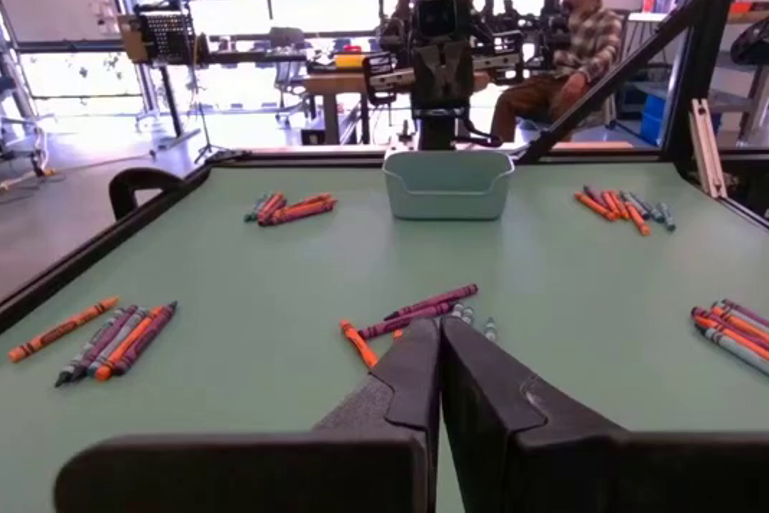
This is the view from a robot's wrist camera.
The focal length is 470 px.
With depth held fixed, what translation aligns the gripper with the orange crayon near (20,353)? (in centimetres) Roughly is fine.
left: 31 cm; down: 14 cm
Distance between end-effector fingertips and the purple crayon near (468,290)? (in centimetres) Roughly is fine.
31 cm
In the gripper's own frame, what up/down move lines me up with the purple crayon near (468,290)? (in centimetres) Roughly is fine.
down: 11 cm
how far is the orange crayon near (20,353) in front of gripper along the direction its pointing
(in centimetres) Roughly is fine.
22 cm
